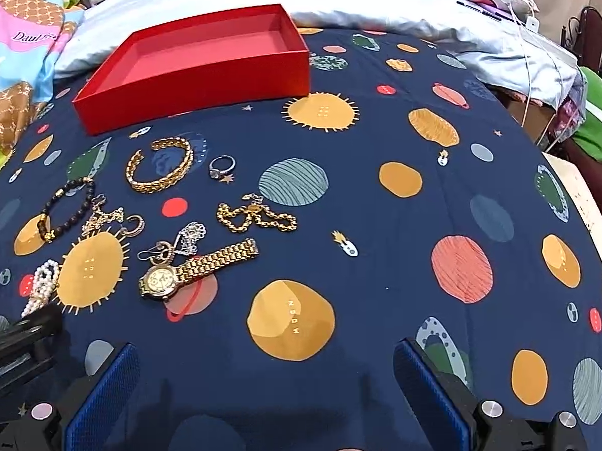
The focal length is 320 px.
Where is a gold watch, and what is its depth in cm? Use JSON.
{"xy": [165, 278], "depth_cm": 18.5}
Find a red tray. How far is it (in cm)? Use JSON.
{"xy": [162, 54], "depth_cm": 39.4}
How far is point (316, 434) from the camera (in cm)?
13.6
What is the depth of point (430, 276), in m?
0.174
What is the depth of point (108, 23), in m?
0.473
